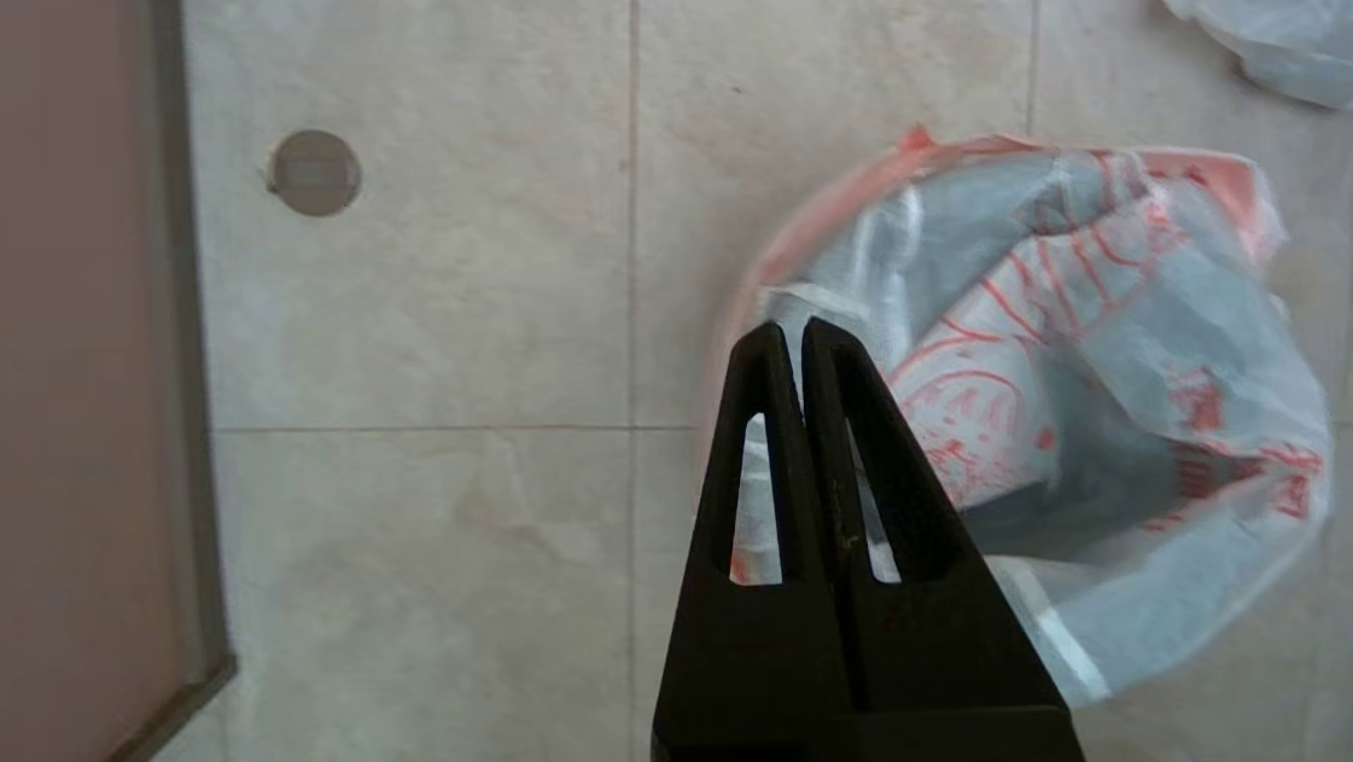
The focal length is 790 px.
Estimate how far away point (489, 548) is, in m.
0.608
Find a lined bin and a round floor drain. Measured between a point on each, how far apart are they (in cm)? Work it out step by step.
Lined bin: pixel (1020, 517), depth ≈ 43.4 cm
Round floor drain: pixel (313, 173), depth ≈ 55.9 cm
Difference in the image plane ≈ 50.8 cm
Depth difference = 55.9 - 43.4 = 12.5 cm
Distance = √(difference in the image plane² + depth difference²) = √(50.8² + 12.5²) = 52.3 cm
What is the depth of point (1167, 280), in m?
0.327
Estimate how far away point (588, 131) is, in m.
0.581
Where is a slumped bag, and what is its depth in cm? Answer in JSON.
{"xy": [1346, 7], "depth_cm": 55.2}
